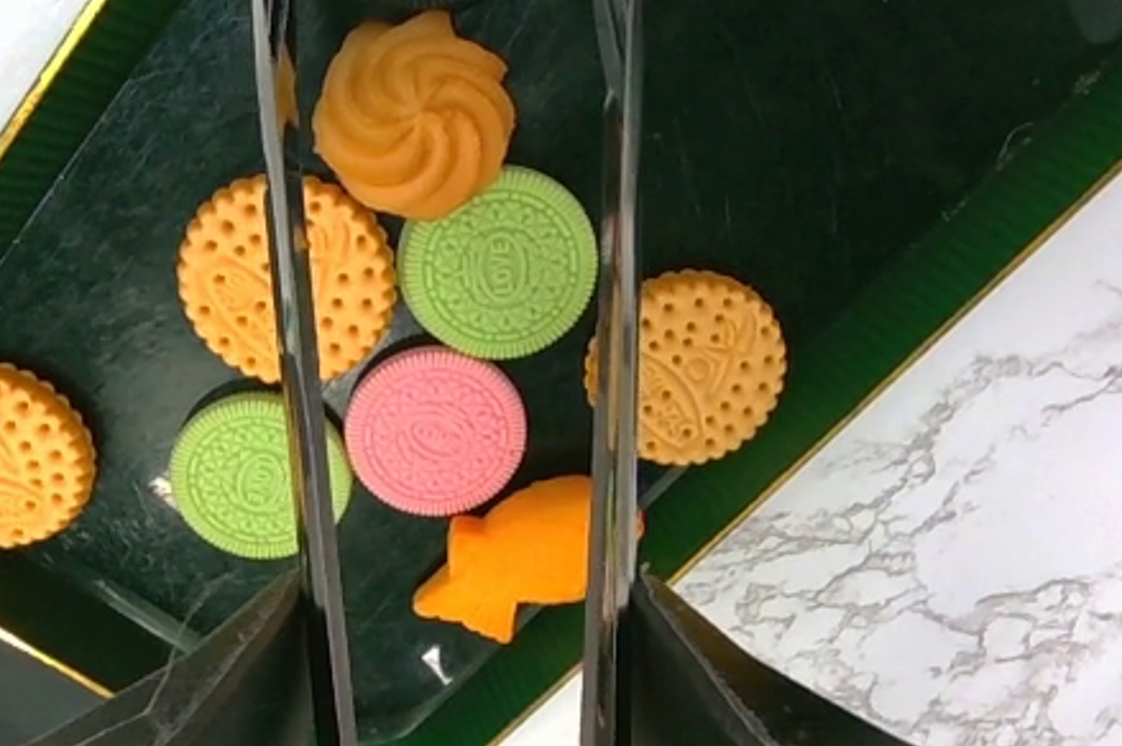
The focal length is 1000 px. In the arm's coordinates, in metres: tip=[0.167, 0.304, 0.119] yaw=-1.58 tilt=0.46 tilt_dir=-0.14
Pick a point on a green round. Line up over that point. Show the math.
Green round: pixel (502, 264)
Going straight down, the gripper lands at: (441, 384)
Offset right in the picture ≈ 0.015 m
Offset up in the picture ≈ 0.029 m
Picture right, in the arm's axes = (cos(yaw), sin(yaw)) = (cos(-1.58), sin(-1.58)) = (-0.009, -1.000)
Picture up, in the arm's axes = (-sin(yaw), cos(yaw)) = (1.000, -0.009)
Move = offset right · picture right + offset up · picture up = 0.015 · (-0.009, -1.000) + 0.029 · (1.000, -0.009) = (0.029, -0.015) m
New position = tip + move = (0.167, 0.304) + (0.029, -0.015) = (0.196, 0.289) m
Length of the move = √(0.029² + (-0.015)²) = 0.033 m
Lined up before the move (within 0.02 m)? 0.033 ≥ 0.02, so no
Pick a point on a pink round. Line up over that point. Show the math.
Pink round: pixel (435, 427)
Going straight down, the gripper lands at: (441, 384)
Offset right in the picture ≈ -0.001 m
Offset up in the picture ≈ -0.011 m
Picture right, in the arm's axes = (cos(yaw), sin(yaw)) = (cos(-1.58), sin(-1.58)) = (-0.009, -1.000)
Picture up, in the arm's axes = (-sin(yaw), cos(yaw)) = (1.000, -0.009)
Move = offset right · picture right + offset up · picture up = -0.001 · (-0.009, -1.000) + (-0.011) · (1.000, -0.009) = (-0.011, 0.001) m
New position = tip + move = (0.167, 0.304) + (-0.011, 0.001) = (0.156, 0.305) m
Length of the move = √((-0.011)² + 0.001²) = 0.011 m
Lined up before the move (within 0.02 m)? 0.011 < 0.02, so yes
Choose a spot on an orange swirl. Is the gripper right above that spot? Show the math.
Orange swirl: pixel (417, 113)
Going straight down, the gripper lands at: (441, 384)
Offset right in the picture ≈ -0.004 m
Offset up in the picture ≈ 0.063 m
Picture right, in the arm's axes = (cos(yaw), sin(yaw)) = (cos(-1.58), sin(-1.58)) = (-0.009, -1.000)
Picture up, in the arm's axes = (-sin(yaw), cos(yaw)) = (1.000, -0.009)
Move = offset right · picture right + offset up · picture up = -0.004 · (-0.009, -1.000) + 0.063 · (1.000, -0.009) = (0.063, 0.003) m
New position = tip + move = (0.167, 0.304) + (0.063, 0.003) = (0.230, 0.307) m
Length of the move = √(0.063² + 0.003²) = 0.063 m
Lined up (within 0.02 m)? 0.063 ≥ 0.02, so no
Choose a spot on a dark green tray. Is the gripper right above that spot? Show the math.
Dark green tray: pixel (870, 52)
Going straight down, the gripper lands at: (441, 384)
Offset right in the picture ≈ 0.097 m
Offset up in the picture ≈ 0.074 m
Picture right, in the arm's axes = (cos(yaw), sin(yaw)) = (cos(-1.58), sin(-1.58)) = (-0.009, -1.000)
Picture up, in the arm's axes = (-sin(yaw), cos(yaw)) = (1.000, -0.009)
Move = offset right · picture right + offset up · picture up = 0.097 · (-0.009, -1.000) + 0.074 · (1.000, -0.009) = (0.073, -0.098) m
New position = tip + move = (0.167, 0.304) + (0.073, -0.098) = (0.240, 0.206) m
Length of the move = √(0.073² + (-0.098)²) = 0.122 m
Lined up (within 0.02 m)? 0.122 ≥ 0.02, so no
